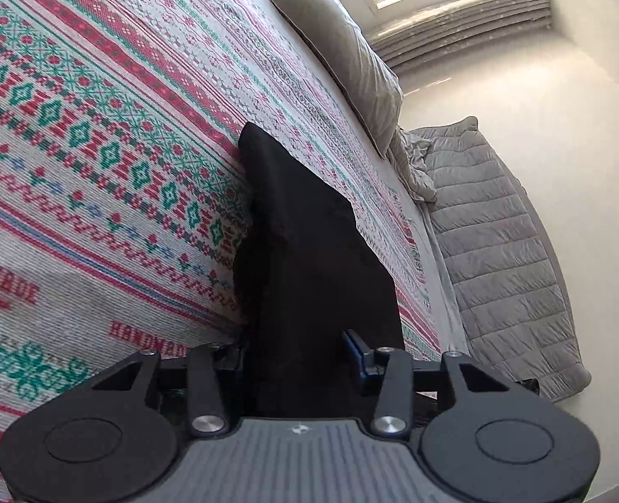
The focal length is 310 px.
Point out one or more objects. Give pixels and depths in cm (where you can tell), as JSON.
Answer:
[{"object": "grey quilted blanket", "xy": [506, 245], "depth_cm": 128.5}, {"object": "patterned bedspread", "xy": [102, 154]}, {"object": "beige pillow", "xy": [350, 63], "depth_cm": 77.2}, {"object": "black pants", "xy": [309, 245]}]

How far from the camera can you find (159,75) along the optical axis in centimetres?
15.7

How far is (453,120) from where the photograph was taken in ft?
6.115

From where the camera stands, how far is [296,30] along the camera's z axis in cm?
67.7

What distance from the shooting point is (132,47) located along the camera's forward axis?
14.0cm

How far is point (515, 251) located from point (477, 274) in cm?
24.6

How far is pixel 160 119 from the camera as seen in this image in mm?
149

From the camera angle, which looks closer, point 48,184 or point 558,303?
point 48,184

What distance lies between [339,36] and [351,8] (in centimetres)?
167.6

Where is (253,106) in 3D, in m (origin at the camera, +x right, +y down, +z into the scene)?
(-0.053, -0.139, 0.269)

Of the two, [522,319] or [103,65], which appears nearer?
[103,65]

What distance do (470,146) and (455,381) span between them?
6.347 feet

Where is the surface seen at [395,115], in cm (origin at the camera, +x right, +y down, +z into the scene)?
(30.2, -47.6, 98.2)

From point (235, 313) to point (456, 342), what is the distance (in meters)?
1.247

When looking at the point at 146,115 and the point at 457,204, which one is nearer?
the point at 146,115

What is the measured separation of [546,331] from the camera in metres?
1.028

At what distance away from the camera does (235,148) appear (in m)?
0.210

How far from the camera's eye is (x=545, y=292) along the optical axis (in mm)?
1105
